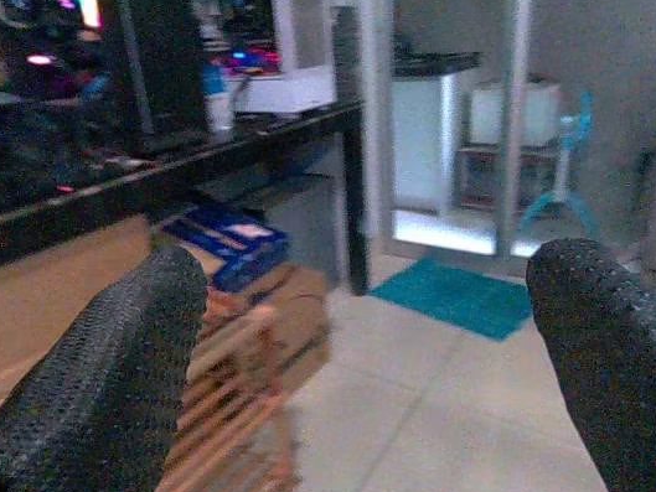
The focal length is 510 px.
the spot at pixel (x=31, y=89) depth value	100 centimeters
the spot at pixel (x=296, y=464) range from camera	114 centimeters
viewer distance to the spot at pixel (x=82, y=25)	98 centimeters
